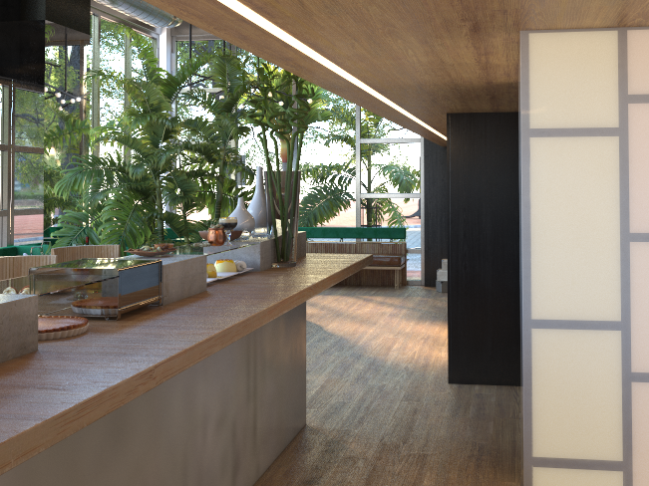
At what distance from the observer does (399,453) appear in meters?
5.04

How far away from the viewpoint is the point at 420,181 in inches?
511

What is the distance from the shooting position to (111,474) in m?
2.98

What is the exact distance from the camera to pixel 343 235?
42.9ft

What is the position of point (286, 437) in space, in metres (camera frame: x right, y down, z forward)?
(-0.21, 1.10, 5.19)

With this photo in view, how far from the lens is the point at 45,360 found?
2.36m

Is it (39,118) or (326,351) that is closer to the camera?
(326,351)

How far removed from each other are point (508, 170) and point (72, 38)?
5.83 metres

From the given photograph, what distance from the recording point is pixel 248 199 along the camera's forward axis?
10131 millimetres

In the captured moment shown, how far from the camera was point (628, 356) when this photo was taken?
2968 millimetres

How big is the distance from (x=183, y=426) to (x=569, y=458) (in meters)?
1.49

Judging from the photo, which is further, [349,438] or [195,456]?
[349,438]

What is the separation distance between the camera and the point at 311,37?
10.2 feet

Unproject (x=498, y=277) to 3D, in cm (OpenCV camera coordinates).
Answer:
(130, 25, 658)

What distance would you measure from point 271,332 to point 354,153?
28.1 feet

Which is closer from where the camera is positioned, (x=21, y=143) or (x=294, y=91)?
(x=21, y=143)

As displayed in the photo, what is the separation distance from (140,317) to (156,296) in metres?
0.23

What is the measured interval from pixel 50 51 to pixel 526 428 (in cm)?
799

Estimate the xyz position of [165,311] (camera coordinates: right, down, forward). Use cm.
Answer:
(-56, 24, 321)

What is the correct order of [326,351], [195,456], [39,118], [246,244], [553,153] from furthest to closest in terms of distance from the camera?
[39,118], [326,351], [246,244], [195,456], [553,153]

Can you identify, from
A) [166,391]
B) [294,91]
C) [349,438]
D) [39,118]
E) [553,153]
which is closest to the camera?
[553,153]

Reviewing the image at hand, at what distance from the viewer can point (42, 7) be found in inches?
373

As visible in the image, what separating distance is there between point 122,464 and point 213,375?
91 cm
